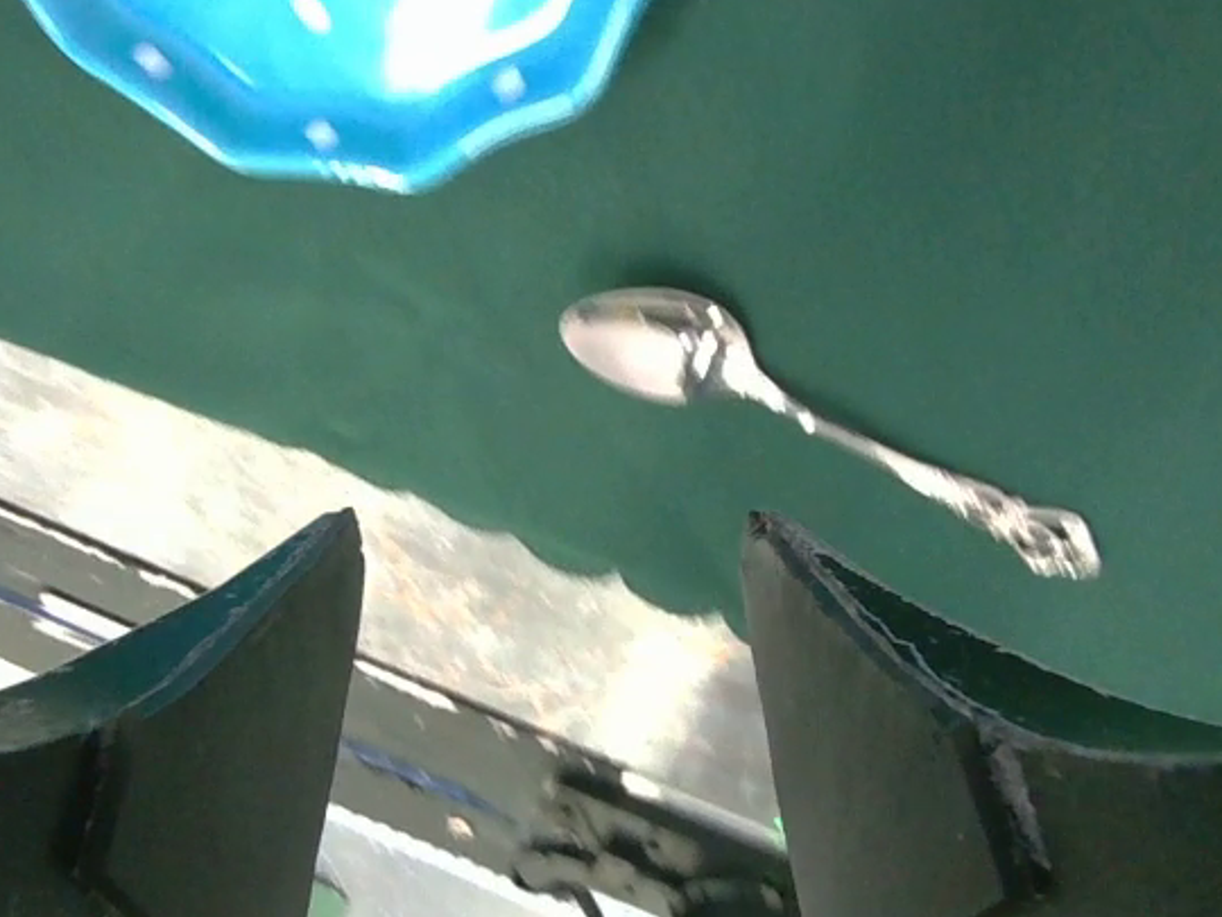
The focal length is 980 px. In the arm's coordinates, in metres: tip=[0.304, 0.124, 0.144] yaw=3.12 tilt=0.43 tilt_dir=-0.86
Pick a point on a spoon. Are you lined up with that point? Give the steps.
Spoon: pixel (661, 345)
Going straight down, the gripper lands at: (703, 227)
Gap right in the image: about -0.005 m
Gap up in the image: about -0.028 m
Image right, in the arm's axes = (cos(yaw), sin(yaw)) = (cos(3.12), sin(3.12)) = (-1.000, 0.022)
Image up, in the arm's axes = (-sin(yaw), cos(yaw)) = (-0.022, -1.000)
Move = gap right * image right + gap up * image up = -0.005 * (-1.000, 0.022) + (-0.028) * (-0.022, -1.000) = (0.006, 0.028) m
New position = tip + move = (0.304, 0.124) + (0.006, 0.028) = (0.310, 0.152) m
Distance to move = sqrt(0.006^2 + 0.028^2) = 0.029 m
Lined up (within 0.02 m)? 0.029 >= 0.02, so no
